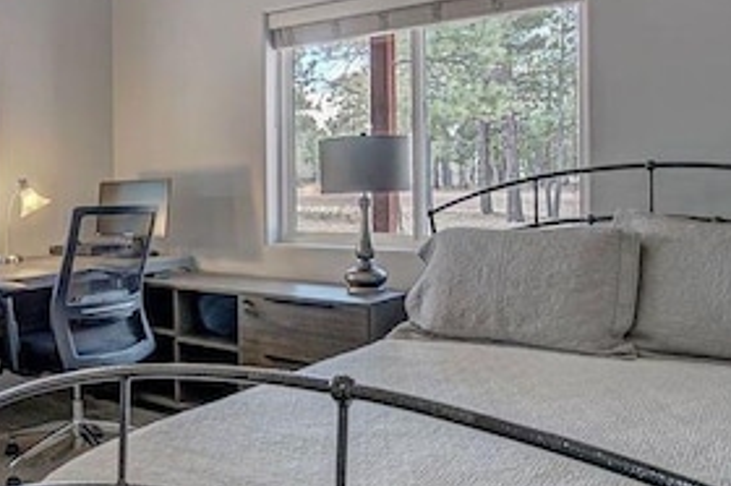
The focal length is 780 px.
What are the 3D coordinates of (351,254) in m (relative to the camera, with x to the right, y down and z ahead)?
(-0.09, 0.05, 3.80)

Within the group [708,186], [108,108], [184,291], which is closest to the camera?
[708,186]

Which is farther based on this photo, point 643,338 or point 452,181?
point 452,181

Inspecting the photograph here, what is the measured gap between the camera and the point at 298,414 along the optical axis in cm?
166

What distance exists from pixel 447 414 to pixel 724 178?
2.36m

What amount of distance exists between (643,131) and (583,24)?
19.2 inches

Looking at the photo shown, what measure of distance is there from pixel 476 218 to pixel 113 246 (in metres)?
1.58

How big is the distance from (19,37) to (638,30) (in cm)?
291

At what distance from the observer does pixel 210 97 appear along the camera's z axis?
411cm

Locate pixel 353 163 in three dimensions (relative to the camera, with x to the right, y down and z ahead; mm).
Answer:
(-66, -334, 3283)

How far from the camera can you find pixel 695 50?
10.1 ft

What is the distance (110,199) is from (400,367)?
223 cm

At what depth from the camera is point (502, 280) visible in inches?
102

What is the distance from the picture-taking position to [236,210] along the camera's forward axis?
13.4 ft

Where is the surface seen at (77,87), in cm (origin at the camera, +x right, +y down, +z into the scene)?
(-166, -90, 421)

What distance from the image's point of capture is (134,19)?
171 inches

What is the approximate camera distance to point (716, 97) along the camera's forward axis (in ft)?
10.1

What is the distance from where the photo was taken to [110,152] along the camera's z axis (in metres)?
4.46

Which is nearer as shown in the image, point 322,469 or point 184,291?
point 322,469

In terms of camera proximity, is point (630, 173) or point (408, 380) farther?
point (630, 173)

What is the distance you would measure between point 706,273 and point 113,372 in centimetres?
185

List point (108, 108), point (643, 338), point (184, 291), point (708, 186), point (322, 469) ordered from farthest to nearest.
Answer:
point (108, 108) > point (184, 291) > point (708, 186) > point (643, 338) > point (322, 469)

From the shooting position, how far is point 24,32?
3862mm
